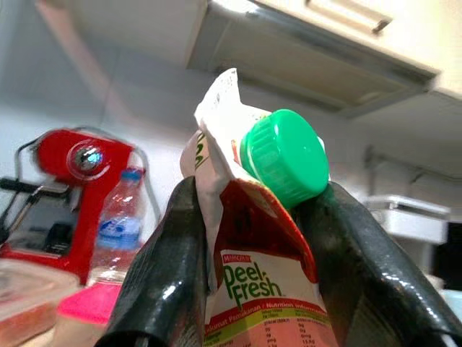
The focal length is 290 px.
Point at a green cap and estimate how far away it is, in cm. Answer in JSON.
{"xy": [283, 155], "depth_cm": 6.9}
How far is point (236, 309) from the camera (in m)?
0.09
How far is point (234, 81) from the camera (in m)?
0.09
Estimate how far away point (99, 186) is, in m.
0.59
